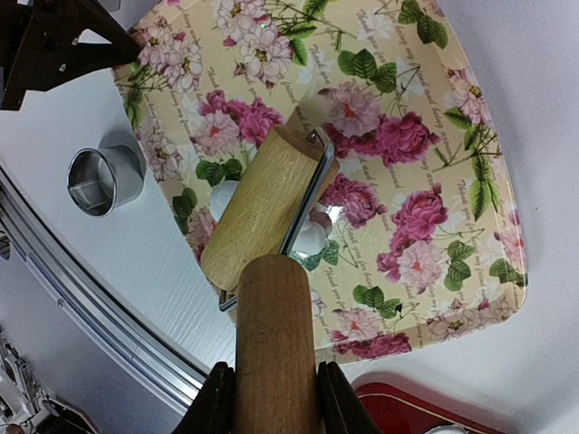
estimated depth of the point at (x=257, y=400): 71 mm
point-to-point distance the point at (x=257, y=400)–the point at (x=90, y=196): 235 mm
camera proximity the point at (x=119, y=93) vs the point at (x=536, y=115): the point at (x=536, y=115)
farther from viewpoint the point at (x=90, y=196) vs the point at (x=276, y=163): the point at (x=90, y=196)
